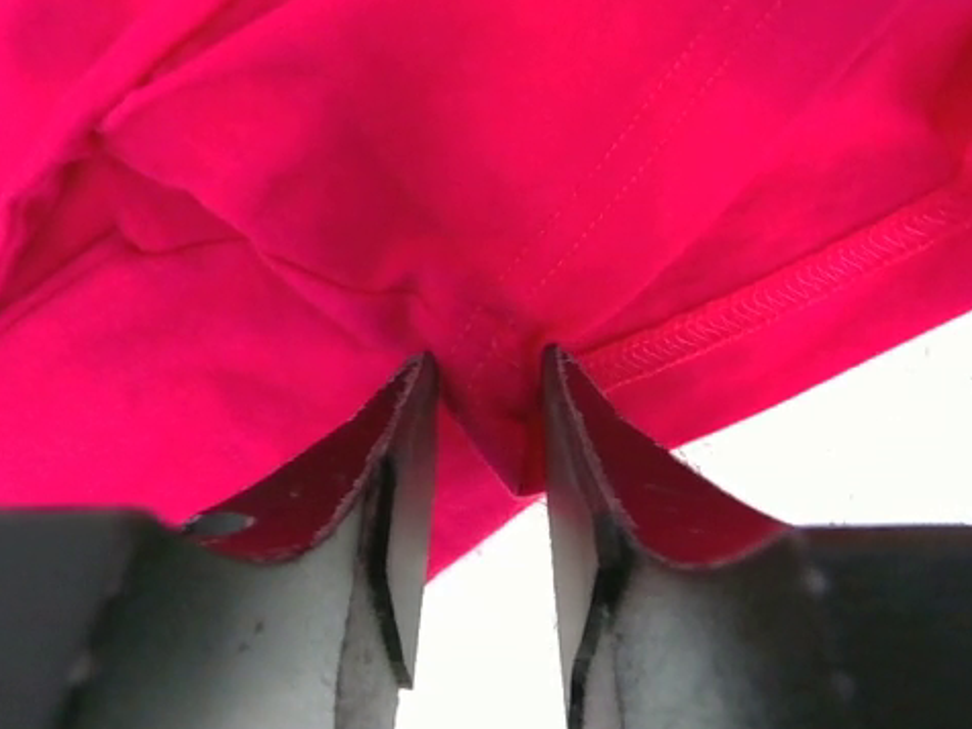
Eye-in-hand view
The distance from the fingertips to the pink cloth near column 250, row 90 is 6 cm.
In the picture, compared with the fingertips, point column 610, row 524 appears lower.
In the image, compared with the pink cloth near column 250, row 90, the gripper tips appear lower.
